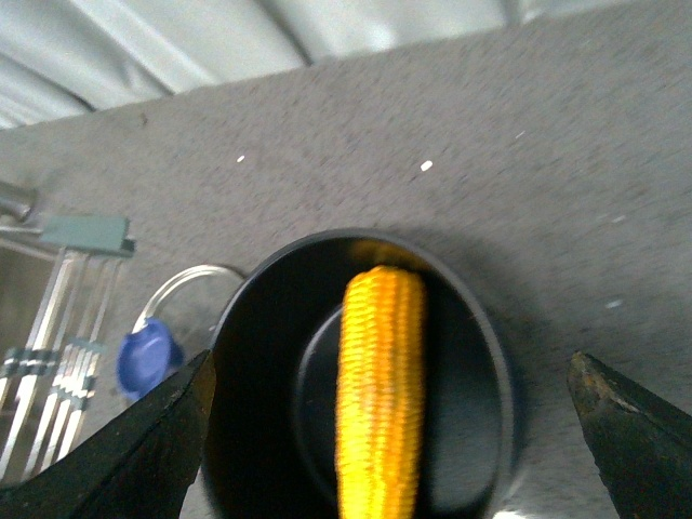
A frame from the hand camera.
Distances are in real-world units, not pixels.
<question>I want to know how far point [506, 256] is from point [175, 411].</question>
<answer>22.0 cm</answer>
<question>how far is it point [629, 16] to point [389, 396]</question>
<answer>26.4 cm</answer>
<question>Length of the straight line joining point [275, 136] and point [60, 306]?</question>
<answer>37.0 cm</answer>
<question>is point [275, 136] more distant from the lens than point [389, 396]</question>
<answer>Yes</answer>
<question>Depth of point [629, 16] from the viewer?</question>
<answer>25.6 cm</answer>
